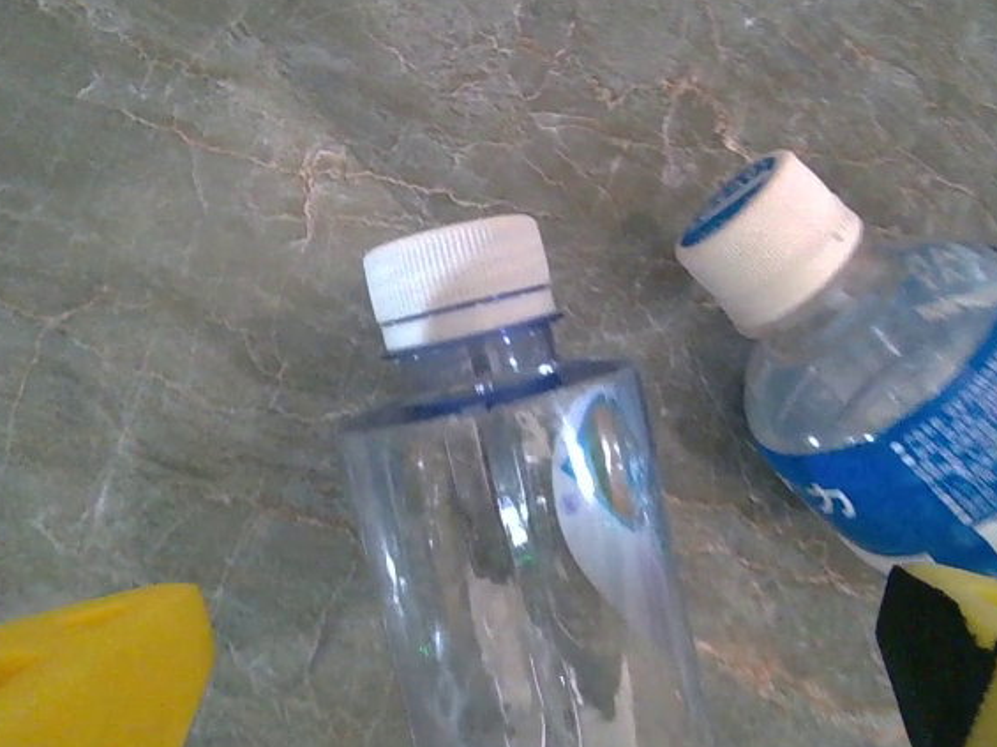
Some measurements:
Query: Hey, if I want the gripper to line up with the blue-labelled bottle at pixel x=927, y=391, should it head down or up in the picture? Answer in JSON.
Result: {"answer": "up"}
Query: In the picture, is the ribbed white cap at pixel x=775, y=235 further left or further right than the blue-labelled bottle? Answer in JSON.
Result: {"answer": "left"}
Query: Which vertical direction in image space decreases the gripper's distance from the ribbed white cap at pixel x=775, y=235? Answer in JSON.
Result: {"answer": "up"}
